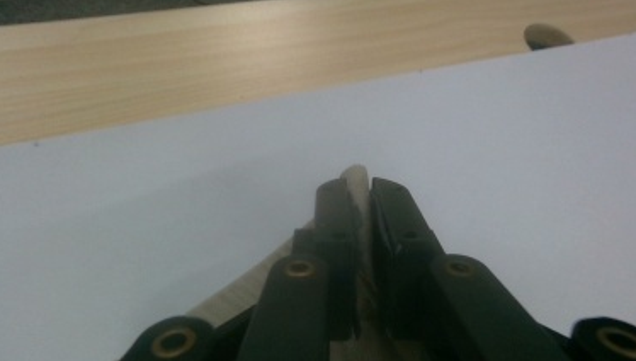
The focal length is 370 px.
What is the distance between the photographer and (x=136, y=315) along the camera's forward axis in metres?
0.138

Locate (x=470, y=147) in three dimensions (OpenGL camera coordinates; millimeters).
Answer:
(84, 18, -203)

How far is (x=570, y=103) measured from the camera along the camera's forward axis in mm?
235

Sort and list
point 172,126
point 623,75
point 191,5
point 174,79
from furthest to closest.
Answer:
point 191,5 → point 623,75 → point 174,79 → point 172,126

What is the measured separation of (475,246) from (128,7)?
4.158 feet

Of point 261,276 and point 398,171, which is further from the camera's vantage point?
point 398,171

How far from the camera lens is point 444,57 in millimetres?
270

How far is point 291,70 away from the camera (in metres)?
0.239

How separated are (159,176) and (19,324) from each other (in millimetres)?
73

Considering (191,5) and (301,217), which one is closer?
(301,217)

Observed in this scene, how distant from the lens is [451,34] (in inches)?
11.17

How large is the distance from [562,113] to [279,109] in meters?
0.177

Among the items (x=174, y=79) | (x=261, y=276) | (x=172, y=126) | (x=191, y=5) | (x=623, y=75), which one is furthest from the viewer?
(x=191, y=5)

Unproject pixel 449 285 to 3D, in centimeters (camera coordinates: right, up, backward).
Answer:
(2.4, -1.9, -6.6)

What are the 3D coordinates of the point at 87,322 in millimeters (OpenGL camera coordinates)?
(-84, -52, -134)

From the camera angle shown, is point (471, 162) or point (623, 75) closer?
point (471, 162)

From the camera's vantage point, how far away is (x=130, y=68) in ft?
0.721

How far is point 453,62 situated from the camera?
26.9 centimetres

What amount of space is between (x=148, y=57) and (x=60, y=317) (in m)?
0.155

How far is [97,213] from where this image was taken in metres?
0.154

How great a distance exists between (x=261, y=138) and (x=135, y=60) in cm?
10.3

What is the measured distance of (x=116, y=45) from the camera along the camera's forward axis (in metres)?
0.226
